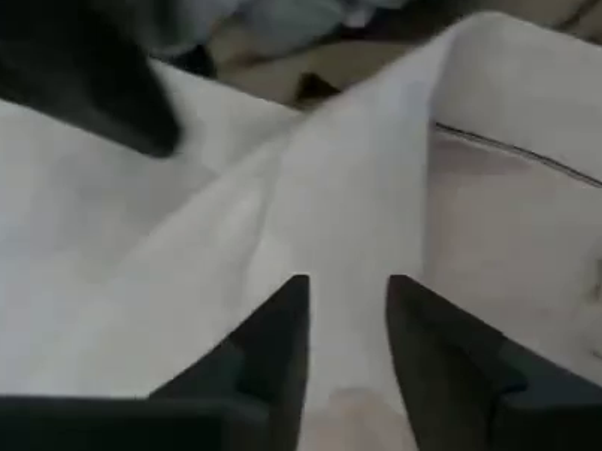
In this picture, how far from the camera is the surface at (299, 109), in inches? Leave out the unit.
7.0

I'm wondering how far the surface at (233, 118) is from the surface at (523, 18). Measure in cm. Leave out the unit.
11.2

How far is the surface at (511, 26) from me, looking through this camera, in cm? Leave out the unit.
16.8

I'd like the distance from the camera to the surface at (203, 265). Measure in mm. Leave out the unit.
178

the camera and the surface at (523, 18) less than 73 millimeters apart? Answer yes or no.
no

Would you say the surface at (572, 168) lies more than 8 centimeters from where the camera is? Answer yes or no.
yes

